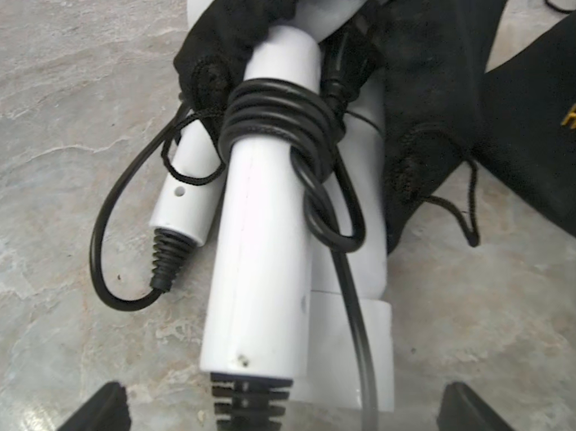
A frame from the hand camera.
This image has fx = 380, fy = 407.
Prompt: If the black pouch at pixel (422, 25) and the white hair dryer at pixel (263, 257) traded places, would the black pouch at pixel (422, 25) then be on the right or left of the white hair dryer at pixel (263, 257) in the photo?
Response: left

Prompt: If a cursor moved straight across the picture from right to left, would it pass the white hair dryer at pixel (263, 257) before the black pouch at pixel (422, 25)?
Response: no

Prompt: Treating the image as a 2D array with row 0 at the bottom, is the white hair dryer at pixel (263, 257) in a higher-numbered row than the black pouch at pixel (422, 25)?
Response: no

